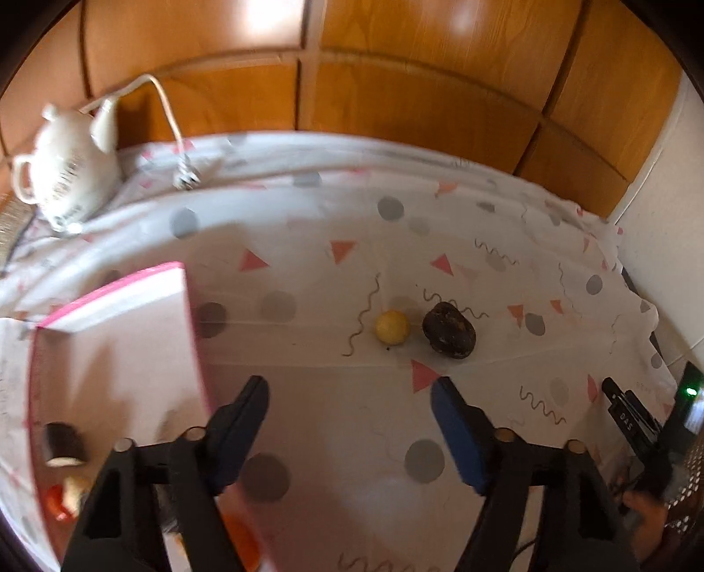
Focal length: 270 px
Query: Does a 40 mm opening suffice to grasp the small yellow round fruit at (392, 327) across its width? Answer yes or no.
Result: Yes.
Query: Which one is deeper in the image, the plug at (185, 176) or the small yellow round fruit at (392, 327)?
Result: The plug.
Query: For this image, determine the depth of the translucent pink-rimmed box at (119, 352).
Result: 150 mm.
